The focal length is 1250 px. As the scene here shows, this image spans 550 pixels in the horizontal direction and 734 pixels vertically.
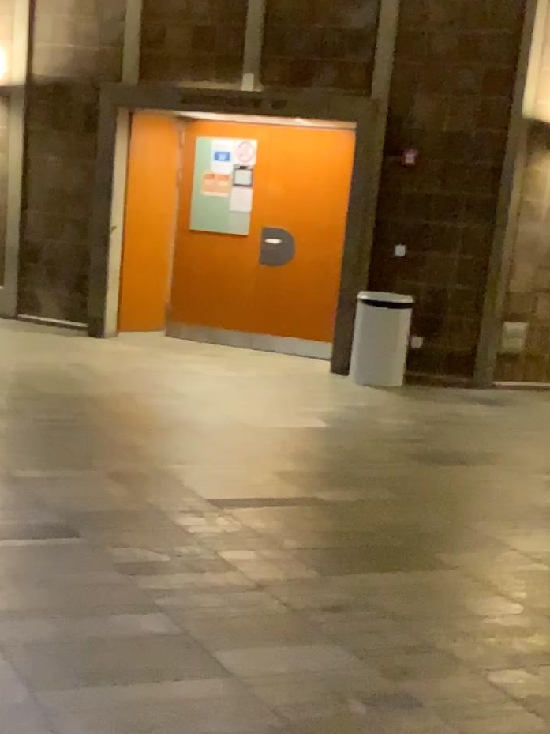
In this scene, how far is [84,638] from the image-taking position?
3746 millimetres

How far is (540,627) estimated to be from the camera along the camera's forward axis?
421 cm

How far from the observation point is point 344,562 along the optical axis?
4.73 meters

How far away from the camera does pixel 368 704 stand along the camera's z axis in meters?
3.44

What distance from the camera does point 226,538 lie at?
4911 millimetres
